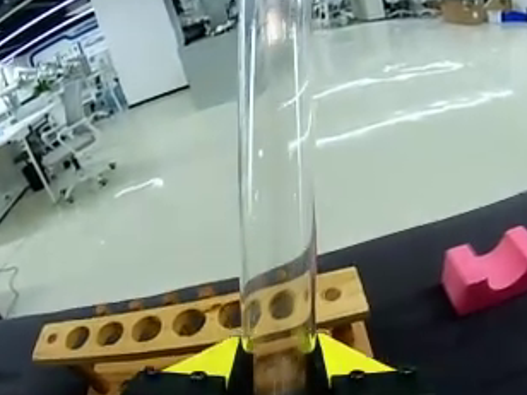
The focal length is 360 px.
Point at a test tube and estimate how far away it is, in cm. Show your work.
Position in the image: (274, 101)
Opposite edges: (242, 242), (315, 241)
Size in pixels = √((315 − 242)² + (242 − 241)²) = 73 px
Real size ≈ 1.9 cm
Depth = focal length × real size / size in pixels = 360 × 1.9 / 73 = 9.4 cm
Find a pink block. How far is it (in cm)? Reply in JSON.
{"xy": [479, 281], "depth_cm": 23.4}
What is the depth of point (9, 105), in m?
3.31
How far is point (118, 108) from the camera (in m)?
4.74
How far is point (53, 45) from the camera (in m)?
4.71
